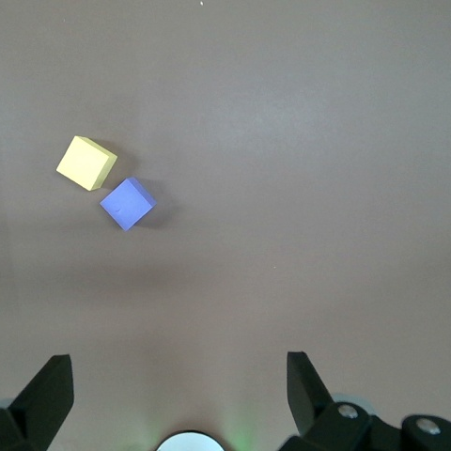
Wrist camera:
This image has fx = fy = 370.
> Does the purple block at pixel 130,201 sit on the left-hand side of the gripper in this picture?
Yes.
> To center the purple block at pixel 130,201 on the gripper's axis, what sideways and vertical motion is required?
You'd move 10.1 centimeters left and 5.2 centimeters up.
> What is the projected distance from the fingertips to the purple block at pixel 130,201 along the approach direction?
That'd be 41.4 centimeters.
